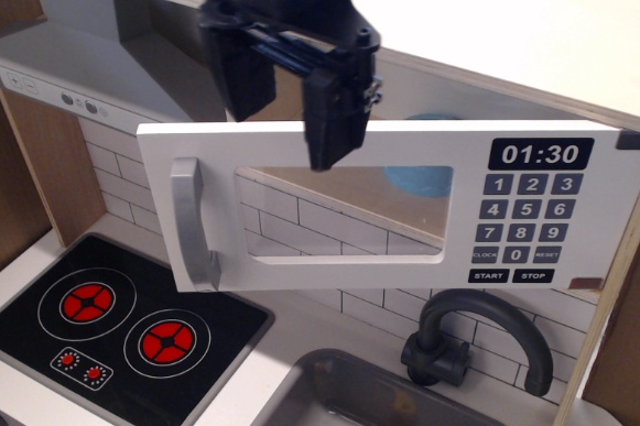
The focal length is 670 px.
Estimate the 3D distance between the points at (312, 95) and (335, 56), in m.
0.017
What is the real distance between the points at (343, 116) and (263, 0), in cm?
5.2
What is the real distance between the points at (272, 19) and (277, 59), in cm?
2.7
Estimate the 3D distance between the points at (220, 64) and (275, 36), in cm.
3.3
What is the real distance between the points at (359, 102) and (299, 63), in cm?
3.3
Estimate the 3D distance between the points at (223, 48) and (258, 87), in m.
0.032
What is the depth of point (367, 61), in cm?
24.3
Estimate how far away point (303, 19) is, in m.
0.250
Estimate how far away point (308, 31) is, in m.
0.244
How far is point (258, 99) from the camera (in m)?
0.322
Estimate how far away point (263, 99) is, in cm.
32.4
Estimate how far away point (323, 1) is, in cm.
25.7
